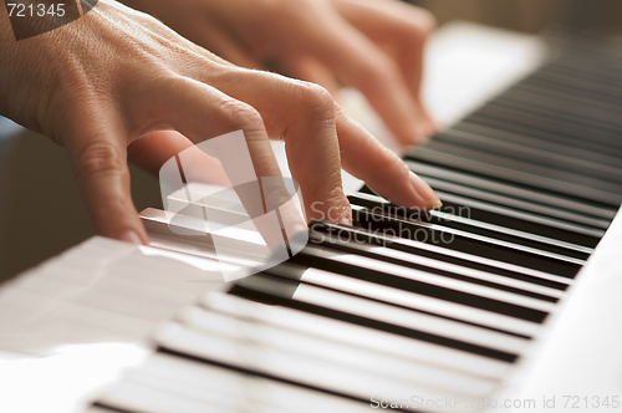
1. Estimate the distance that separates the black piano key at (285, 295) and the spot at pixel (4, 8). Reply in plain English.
They're about 0.145 m apart.
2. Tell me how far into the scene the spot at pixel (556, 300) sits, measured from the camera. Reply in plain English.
0.257 m.
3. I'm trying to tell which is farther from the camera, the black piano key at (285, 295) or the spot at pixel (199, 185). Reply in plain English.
Probably the spot at pixel (199, 185).
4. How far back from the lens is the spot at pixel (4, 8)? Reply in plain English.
The spot at pixel (4, 8) sits about 0.295 m away.
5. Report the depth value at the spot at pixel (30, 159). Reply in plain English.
Roughly 0.351 m from the viewpoint.
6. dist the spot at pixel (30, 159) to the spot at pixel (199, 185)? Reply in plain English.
Close to 0.090 m.
